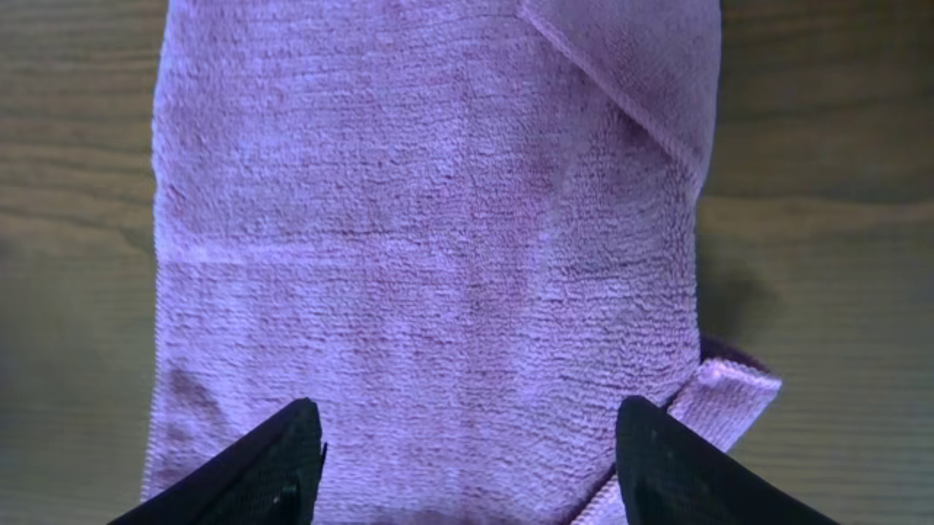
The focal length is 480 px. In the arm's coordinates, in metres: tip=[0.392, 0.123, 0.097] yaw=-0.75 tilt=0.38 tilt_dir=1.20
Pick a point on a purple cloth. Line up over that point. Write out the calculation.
Purple cloth: at (432, 155)
Going straight down, the gripper lands at: (500, 325)
Error right in the image: about -0.029 m
Error up in the image: about 0.070 m
Image right, in the arm's axes = (cos(yaw), sin(yaw)) = (cos(-0.75), sin(-0.75)) = (0.732, -0.682)
Image up, in the arm's axes = (-sin(yaw), cos(yaw)) = (0.682, 0.732)
Move = error right * image right + error up * image up = -0.029 * (0.732, -0.682) + 0.070 * (0.682, 0.732) = (0.027, 0.071) m
Goal = tip + move = (0.392, 0.123) + (0.027, 0.071) = (0.419, 0.194) m
Distance to move = sqrt(0.027^2 + 0.071^2) = 0.076 m
Lined up before the move (within 0.02 m)? 0.076 >= 0.02, so no
